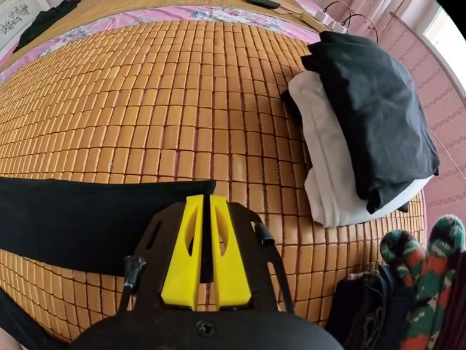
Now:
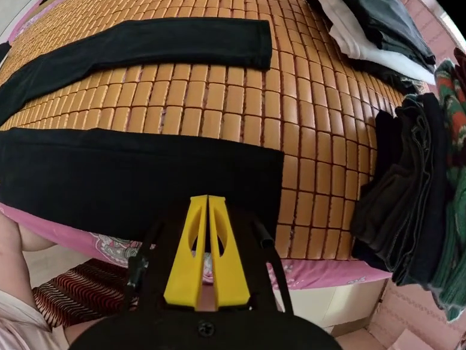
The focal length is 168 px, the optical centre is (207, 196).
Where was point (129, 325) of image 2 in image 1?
on the gripper
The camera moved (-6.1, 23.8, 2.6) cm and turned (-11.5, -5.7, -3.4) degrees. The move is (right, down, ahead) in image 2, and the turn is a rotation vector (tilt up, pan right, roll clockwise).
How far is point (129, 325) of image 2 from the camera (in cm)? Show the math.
In image 1: it moves with the camera, so can't triangulate
Depth by eye ≈ 4.3 cm
